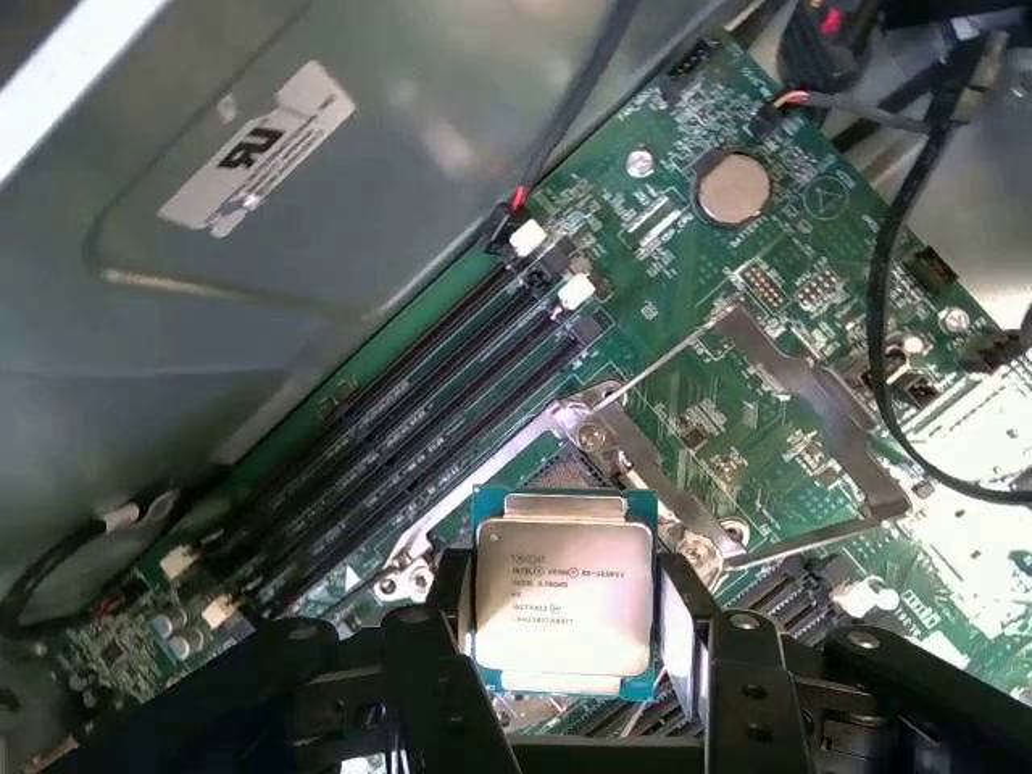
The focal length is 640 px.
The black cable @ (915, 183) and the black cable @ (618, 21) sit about 0.081 m from each other.
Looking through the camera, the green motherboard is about 0.192 m away.
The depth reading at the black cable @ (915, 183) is 0.152 m.
